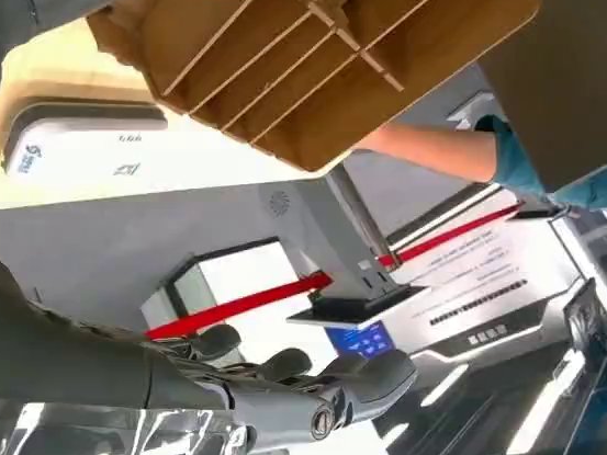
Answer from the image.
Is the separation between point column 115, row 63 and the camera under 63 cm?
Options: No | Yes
Yes
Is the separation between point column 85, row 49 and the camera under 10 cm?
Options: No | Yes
No
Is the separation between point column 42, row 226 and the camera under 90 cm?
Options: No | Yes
No
